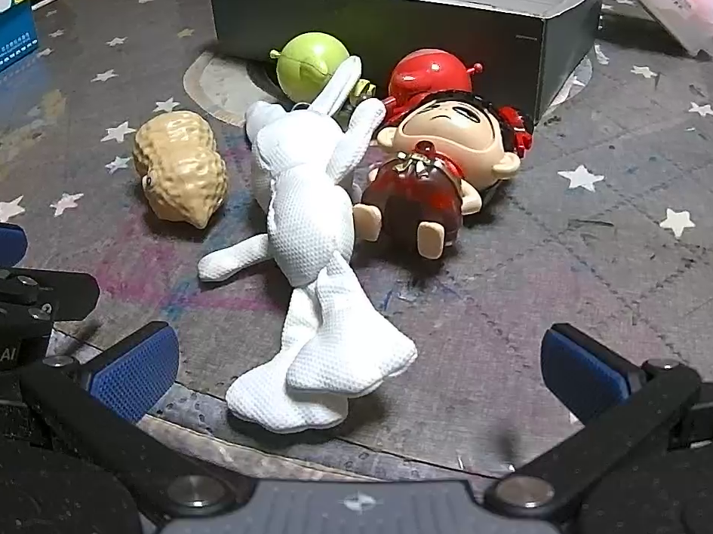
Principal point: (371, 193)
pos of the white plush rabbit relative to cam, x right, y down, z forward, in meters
(-0.005, 0.049, 0.169)

